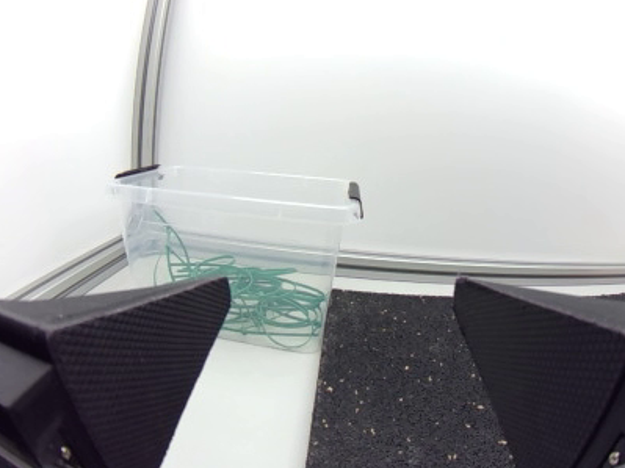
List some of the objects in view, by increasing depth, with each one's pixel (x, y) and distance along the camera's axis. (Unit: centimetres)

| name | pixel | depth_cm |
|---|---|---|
| clear plastic box | [276, 238] | 33.7 |
| green cable | [273, 306] | 35.8 |

